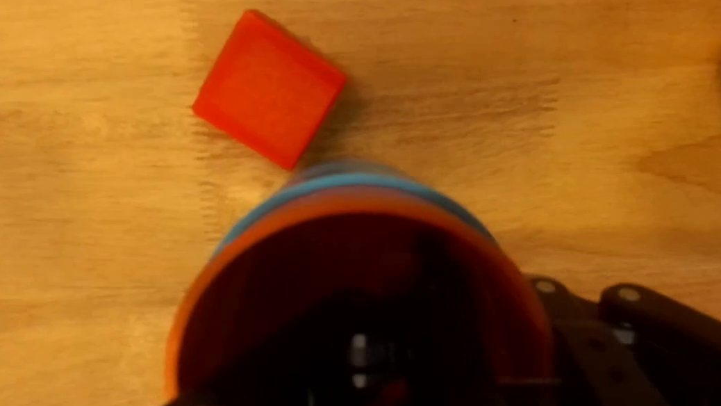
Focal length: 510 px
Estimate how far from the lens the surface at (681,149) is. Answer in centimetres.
around 19.9 centimetres
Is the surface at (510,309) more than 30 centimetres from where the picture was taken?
no
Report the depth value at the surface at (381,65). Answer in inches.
around 7.3 inches
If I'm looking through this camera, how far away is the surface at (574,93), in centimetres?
around 19.1 centimetres
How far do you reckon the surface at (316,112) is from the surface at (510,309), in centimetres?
around 8.4 centimetres
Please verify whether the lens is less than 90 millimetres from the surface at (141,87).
no
